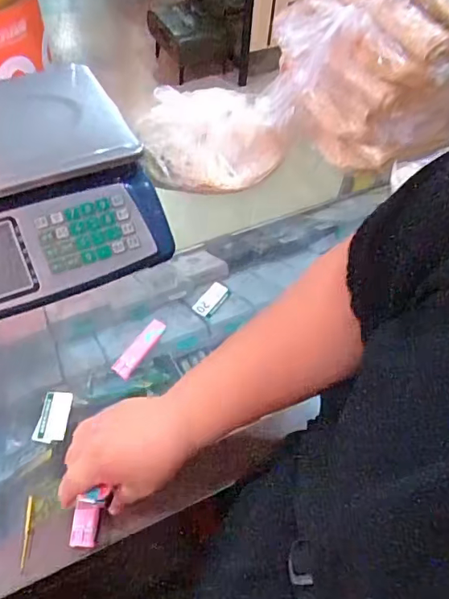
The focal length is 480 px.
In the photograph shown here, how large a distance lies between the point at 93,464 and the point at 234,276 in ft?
2.007

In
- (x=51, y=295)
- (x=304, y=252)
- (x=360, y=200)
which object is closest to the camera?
(x=51, y=295)

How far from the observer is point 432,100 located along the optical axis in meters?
0.670

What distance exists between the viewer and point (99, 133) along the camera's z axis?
27.22 inches

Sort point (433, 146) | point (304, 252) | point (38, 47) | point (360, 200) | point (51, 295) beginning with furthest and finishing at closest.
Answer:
point (38, 47), point (360, 200), point (304, 252), point (433, 146), point (51, 295)

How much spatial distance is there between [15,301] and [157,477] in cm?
28.2

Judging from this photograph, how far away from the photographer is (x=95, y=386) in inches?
27.75

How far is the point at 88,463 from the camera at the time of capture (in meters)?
0.414

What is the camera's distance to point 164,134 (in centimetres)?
75.2

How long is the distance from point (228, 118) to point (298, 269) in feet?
1.108

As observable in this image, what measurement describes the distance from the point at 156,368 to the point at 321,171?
733 millimetres

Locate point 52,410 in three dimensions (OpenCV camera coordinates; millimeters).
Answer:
(-193, 124, 532)

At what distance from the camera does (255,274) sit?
98.7cm

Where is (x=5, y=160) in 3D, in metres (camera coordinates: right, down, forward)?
(-0.315, -0.199, 0.677)

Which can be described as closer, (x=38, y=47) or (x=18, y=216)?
(x=18, y=216)

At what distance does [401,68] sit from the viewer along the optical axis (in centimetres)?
64.6

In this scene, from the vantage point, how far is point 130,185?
0.632 meters

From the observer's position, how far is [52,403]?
1.760ft

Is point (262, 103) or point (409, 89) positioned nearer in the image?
point (409, 89)

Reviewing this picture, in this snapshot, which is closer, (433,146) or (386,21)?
(386,21)

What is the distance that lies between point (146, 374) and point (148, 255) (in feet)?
0.785

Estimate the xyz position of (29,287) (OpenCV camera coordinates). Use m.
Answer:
(-0.236, -0.015, 0.571)

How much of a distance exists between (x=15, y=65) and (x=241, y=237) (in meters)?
1.341
